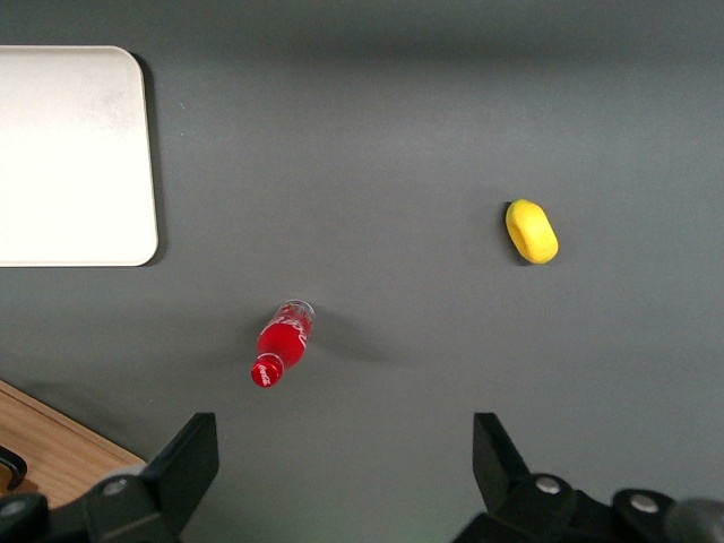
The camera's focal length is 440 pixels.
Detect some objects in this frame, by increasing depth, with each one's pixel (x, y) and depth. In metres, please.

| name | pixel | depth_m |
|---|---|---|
| red soda bottle | [282, 343] | 0.465 |
| yellow plastic object | [528, 226] | 0.537 |
| white tray | [76, 182] | 0.560 |

